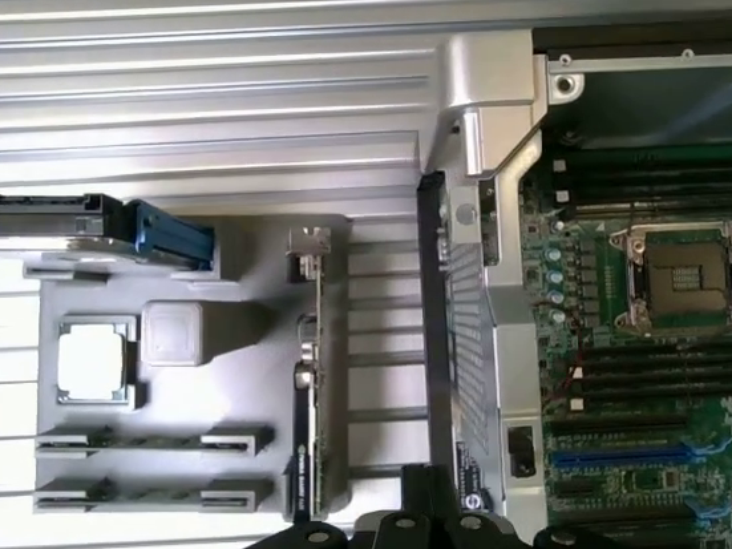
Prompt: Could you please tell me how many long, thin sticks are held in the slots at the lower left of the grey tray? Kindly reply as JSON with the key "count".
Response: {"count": 2}

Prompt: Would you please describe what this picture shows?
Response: The picture shows a grey tray of computer parts on a ridged surface, beside an open computer case with a green circuit board inside.

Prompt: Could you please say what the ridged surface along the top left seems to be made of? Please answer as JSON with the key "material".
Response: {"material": "metal"}

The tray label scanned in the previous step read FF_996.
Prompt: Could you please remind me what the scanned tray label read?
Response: The tray label read FF_996.

Prompt: Which of the spot at pixel (630, 126) and the spot at pixel (424, 362) is at the front, depth-wise?
Response: The spot at pixel (630, 126)

Prompt: the depth at the ram at (146, 444) in centimeters?
Response: 35.6 cm

